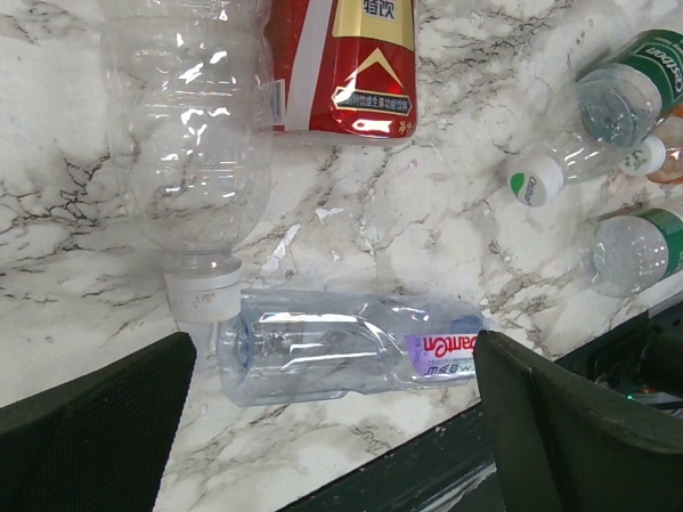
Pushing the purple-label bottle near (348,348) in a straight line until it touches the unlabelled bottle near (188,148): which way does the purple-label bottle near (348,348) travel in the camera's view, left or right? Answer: Left.
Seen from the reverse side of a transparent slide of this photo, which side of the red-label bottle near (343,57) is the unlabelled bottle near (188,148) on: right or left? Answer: Right.
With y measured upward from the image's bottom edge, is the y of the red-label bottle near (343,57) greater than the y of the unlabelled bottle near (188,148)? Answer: Yes.
